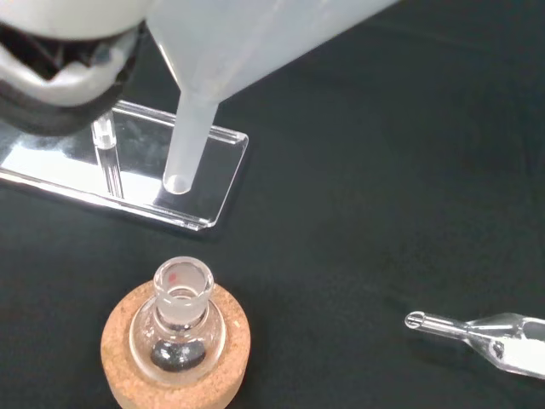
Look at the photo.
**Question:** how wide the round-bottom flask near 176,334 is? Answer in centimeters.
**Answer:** Looks like 5.4 cm.

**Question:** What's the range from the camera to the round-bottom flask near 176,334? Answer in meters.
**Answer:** It's roughly 0.293 m from the lens.

